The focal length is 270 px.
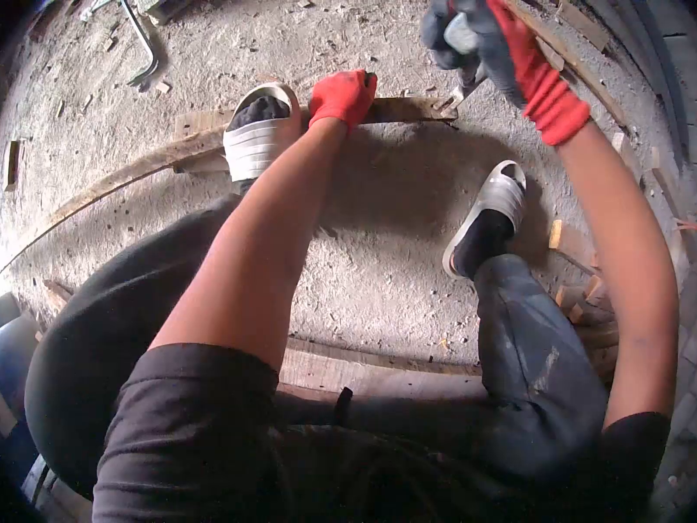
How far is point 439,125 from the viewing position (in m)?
0.478

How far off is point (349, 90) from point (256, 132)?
0.151 metres

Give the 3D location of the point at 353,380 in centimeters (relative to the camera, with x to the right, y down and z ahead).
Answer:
(0.9, 26.1, 54.6)

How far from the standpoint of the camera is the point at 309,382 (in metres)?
0.545

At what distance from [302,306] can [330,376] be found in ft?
0.540

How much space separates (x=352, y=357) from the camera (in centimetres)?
55.0

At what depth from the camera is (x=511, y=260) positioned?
1.206 ft

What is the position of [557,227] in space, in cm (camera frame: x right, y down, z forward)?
(53.9, -9.0, 53.1)

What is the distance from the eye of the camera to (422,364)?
57.7 cm

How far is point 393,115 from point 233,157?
0.273m

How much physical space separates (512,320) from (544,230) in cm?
43.8

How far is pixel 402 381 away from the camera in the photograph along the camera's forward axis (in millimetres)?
549

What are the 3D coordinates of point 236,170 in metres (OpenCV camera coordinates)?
(-0.184, -0.147, 0.393)

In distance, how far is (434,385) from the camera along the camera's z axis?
554mm

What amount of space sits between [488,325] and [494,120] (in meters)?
0.453

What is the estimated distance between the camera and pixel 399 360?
0.579 metres

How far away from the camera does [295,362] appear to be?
0.529 metres

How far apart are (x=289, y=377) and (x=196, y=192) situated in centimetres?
44.6
